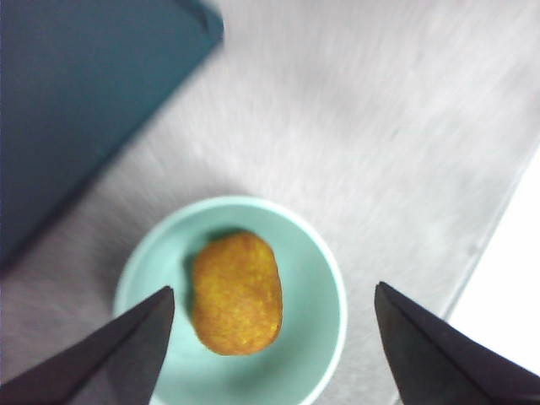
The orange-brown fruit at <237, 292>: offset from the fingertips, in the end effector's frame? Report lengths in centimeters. 2.3 cm to the left / 5.0 cm down / 7.6 cm forward
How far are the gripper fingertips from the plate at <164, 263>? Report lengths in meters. approximately 0.144 m
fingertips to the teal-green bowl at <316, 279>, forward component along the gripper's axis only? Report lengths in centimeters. approximately 9.9 cm
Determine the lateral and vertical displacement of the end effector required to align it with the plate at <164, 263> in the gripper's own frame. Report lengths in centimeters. 7.3 cm to the left / 5.2 cm down
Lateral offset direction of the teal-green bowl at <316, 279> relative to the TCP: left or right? right
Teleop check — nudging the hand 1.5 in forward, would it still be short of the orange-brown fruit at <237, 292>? yes
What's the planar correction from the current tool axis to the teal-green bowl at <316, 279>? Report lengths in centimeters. 2.4 cm to the right / 5.6 cm down
